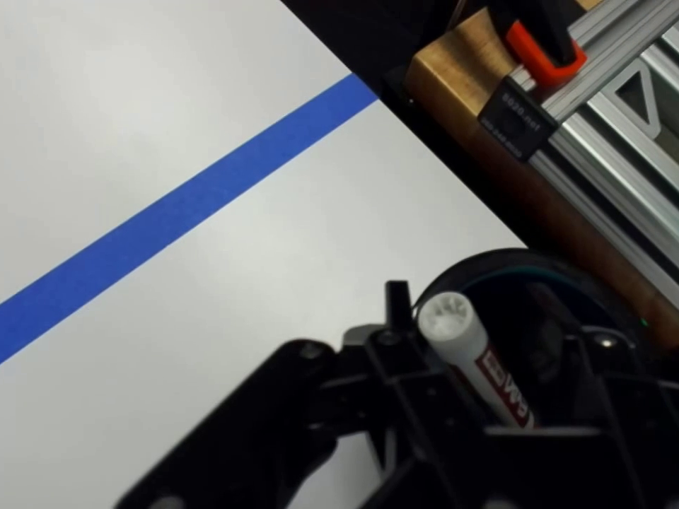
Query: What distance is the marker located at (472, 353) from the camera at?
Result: 16.8 centimetres.
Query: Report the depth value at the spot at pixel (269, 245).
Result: 27.7 centimetres.
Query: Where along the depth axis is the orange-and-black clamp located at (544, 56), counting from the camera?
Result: 25.5 centimetres.
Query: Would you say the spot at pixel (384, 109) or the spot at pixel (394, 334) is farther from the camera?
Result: The spot at pixel (384, 109).
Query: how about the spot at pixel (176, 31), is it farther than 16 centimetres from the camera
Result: Yes.
